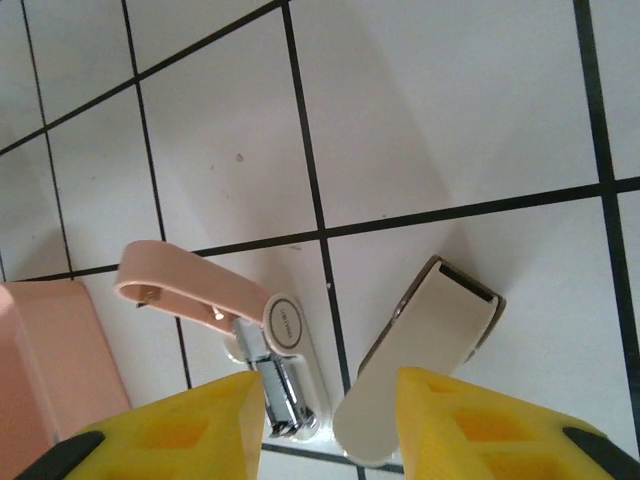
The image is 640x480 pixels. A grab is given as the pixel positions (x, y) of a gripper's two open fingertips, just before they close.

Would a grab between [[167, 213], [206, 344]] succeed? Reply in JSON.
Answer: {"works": true}

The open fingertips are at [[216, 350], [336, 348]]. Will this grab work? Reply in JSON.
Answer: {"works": true}

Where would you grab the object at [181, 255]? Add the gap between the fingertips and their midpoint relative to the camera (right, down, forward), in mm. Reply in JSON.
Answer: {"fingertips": [[230, 363], [319, 326]], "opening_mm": 54, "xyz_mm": [-21, 44, 170]}

